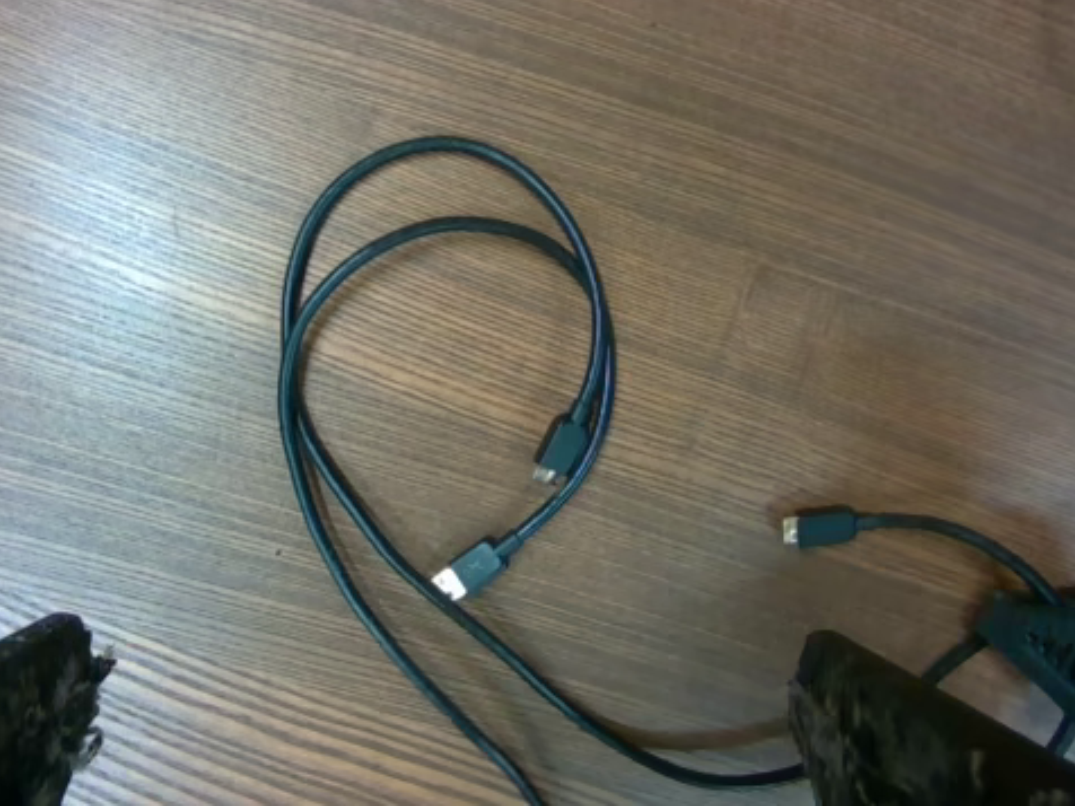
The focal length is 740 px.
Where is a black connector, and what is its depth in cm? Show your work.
Location: (565, 443)
Opposite edges: (545, 482), (575, 423)
Size in the image = sqrt((575 - 545)^2 + (482 - 423)^2) = 66 px
Real size ≈ 2.5 cm
Depth = focal length * real size / size in the image = 740 * 2.5 / 66 = 28.0 cm
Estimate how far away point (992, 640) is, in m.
0.289
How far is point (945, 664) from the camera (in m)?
0.301
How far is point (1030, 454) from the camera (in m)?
0.306
